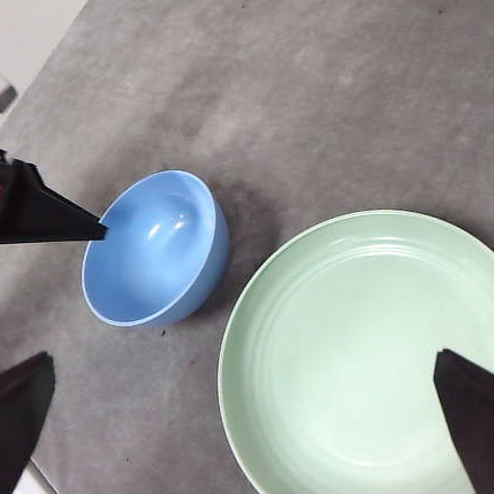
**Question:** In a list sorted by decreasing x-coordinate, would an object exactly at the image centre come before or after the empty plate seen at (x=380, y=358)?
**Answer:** after

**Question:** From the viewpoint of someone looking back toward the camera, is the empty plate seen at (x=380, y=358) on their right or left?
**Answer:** left

